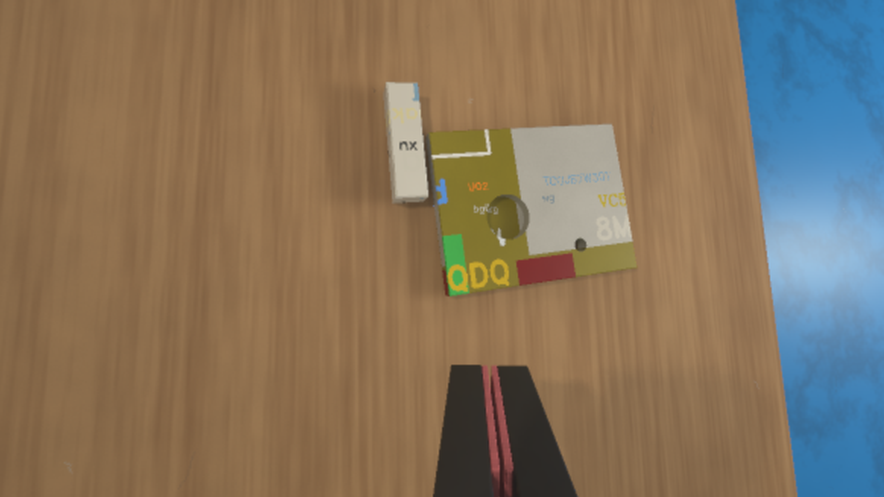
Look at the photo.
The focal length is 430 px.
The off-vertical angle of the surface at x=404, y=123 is 90°.
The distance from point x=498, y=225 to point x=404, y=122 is 71 millimeters.
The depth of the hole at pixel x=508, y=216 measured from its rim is 7 millimeters.
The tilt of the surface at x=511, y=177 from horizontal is 0°.
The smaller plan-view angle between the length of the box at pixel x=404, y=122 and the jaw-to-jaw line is 83°.
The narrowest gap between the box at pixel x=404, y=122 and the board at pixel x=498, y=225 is 4 millimeters.
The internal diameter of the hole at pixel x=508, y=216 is 24 millimeters.
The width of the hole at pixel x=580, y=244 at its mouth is 7 millimeters.
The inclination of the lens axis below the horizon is 77°.
